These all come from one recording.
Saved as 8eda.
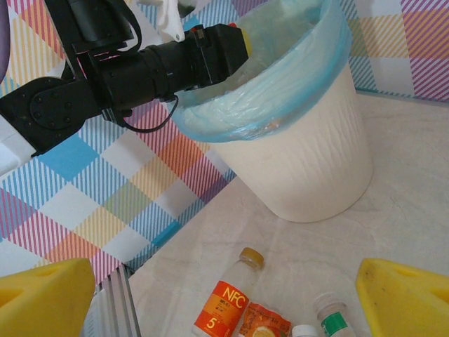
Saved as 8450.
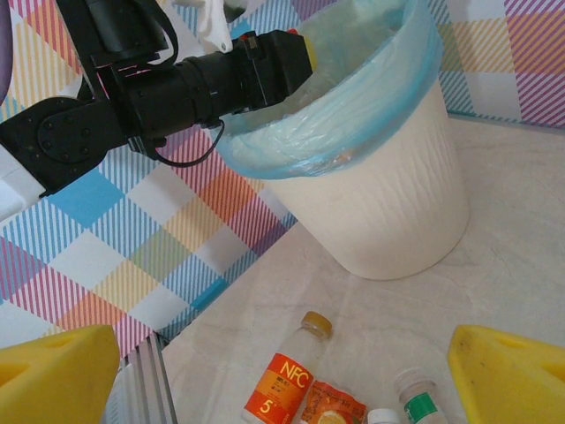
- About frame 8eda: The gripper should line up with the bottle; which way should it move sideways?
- Right.
